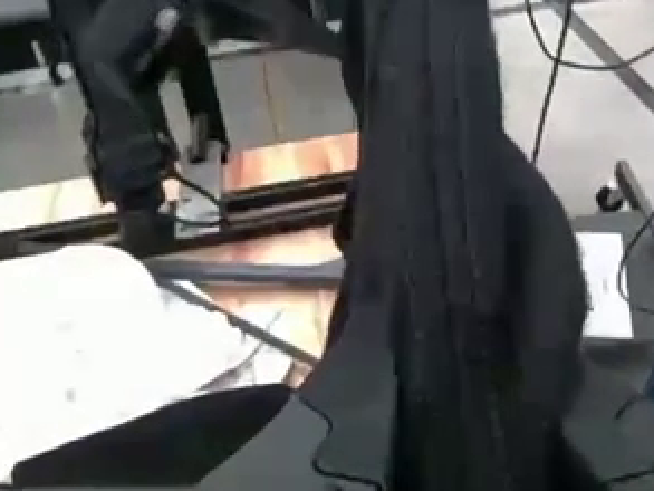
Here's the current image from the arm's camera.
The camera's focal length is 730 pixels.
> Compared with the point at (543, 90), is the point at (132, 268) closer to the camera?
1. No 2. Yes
2
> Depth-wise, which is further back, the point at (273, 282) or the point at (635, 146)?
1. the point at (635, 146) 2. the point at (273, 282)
1
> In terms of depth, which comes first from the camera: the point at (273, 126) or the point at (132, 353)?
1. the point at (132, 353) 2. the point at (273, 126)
1
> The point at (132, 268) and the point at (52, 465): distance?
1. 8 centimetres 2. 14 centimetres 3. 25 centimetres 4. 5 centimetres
3
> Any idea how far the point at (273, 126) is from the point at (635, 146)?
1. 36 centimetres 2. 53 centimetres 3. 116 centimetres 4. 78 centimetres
3
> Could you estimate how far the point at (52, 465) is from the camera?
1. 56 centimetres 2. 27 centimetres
1
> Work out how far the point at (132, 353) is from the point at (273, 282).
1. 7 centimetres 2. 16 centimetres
2
